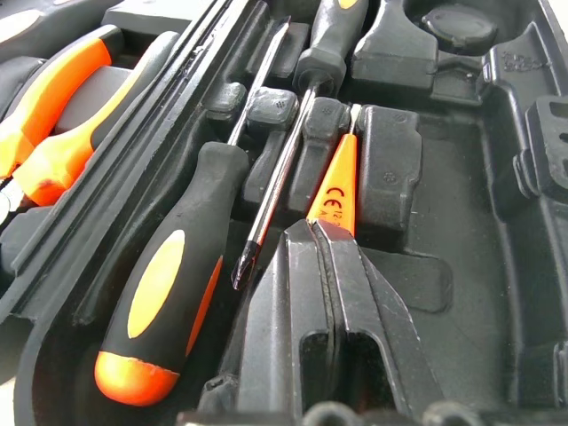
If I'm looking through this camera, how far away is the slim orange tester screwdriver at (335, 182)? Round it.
about 12cm
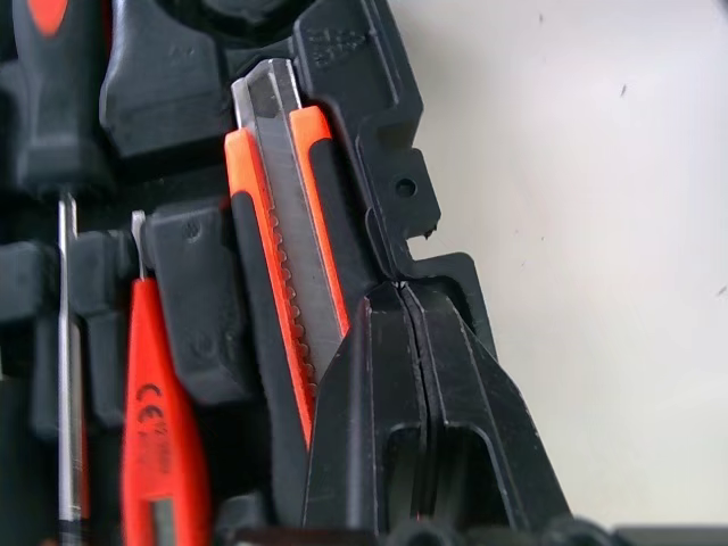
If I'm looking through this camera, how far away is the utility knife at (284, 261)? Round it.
about 11cm
